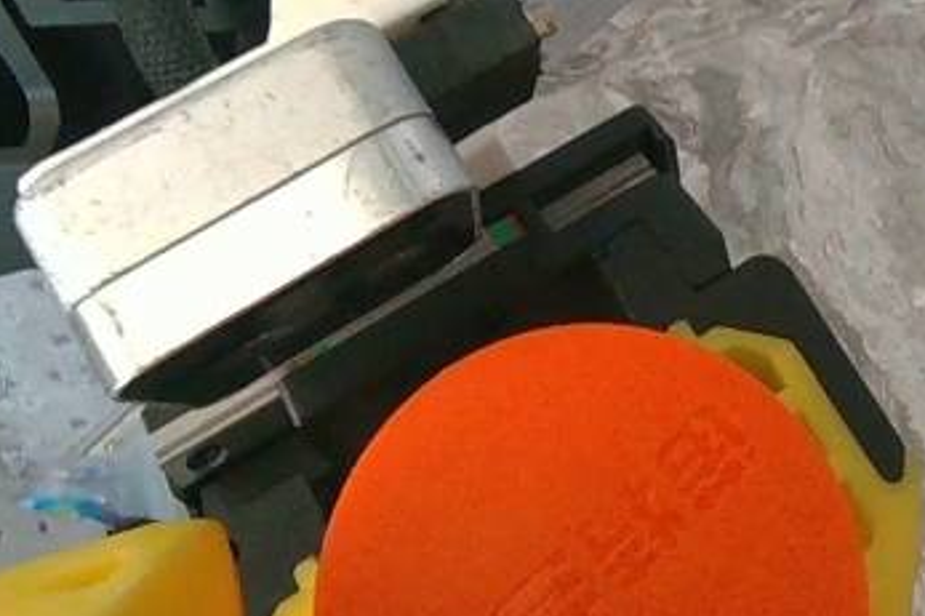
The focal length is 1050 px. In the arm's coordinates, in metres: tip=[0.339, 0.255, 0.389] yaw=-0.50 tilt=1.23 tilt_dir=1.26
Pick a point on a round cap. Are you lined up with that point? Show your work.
Round cap: at (593, 580)
Spot straight below the gripper: (628, 563)
Error right in the image ≈ -0.002 m
Error up in the image ≈ -0.002 m
Image right, in the arm's axes = (cos(yaw), sin(yaw)) = (cos(-0.50), sin(-0.50)) = (0.878, -0.479)
Image up, in the arm's axes = (-sin(yaw), cos(yaw)) = (0.479, 0.878)
Move = error right × image right + error up × image up = -0.002 × (0.878, -0.479) + (-0.002) × (0.479, 0.878) = (-0.003, -0.001) m
Target = tip + move = (0.339, 0.255) + (-0.003, -0.001) = (0.336, 0.254) m
Length of the move = √((-0.003)² + (-0.001)²) = 0.003 m
Lined up (within 0.02 m)? 0.003 < 0.02, so yes
